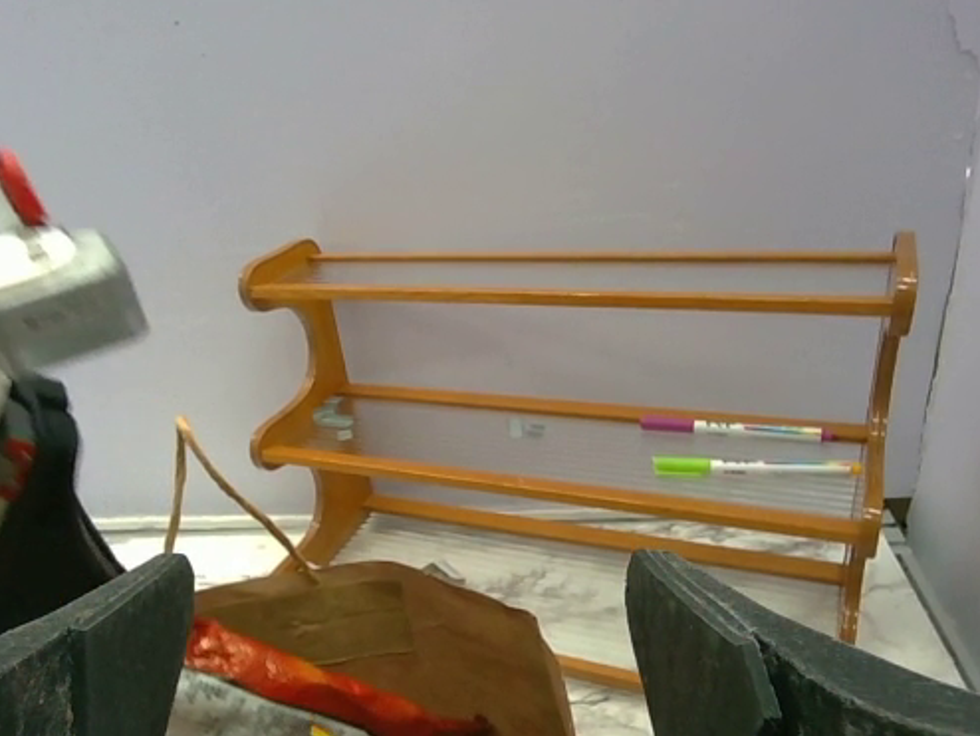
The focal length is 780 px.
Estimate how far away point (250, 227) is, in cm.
72.3
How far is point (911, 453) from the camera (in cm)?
74.9
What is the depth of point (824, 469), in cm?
53.7
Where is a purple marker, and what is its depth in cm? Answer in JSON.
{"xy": [667, 425], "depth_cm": 62.3}
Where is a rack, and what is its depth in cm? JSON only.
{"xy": [822, 500], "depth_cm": 52.4}
